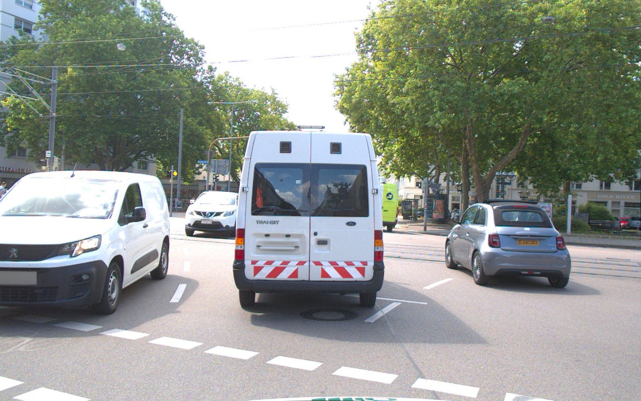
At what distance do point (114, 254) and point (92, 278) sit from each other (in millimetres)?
394

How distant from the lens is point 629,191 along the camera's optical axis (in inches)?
3068

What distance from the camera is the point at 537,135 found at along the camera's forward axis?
4469 cm

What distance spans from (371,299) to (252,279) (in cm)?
167

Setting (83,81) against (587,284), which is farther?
(83,81)

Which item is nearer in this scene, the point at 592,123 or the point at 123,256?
the point at 123,256

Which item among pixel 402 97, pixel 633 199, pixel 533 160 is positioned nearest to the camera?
pixel 402 97

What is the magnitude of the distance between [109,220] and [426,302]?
183 inches

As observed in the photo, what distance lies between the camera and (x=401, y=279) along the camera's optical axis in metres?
10.3

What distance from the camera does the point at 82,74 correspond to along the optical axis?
45.8 metres

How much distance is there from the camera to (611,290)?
32.3 ft

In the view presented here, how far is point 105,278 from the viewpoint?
6668mm

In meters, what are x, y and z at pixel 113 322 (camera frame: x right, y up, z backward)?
(-2.53, -1.42, -6.42)

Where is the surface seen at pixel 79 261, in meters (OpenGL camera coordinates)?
(-2.95, -0.73, -6.45)

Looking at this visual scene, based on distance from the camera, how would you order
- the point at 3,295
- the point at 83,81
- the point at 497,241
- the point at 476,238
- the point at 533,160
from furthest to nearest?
the point at 83,81 → the point at 533,160 → the point at 476,238 → the point at 497,241 → the point at 3,295

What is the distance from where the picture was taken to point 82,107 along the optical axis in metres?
48.6

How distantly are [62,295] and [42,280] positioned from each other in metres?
0.30

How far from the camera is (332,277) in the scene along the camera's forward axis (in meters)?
6.70

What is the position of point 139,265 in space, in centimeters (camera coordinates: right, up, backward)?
(-272, -94, -784)

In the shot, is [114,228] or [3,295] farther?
[114,228]

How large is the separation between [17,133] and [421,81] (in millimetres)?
45367

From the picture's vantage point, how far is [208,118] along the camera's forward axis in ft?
195

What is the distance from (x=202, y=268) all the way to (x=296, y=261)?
16.2 ft
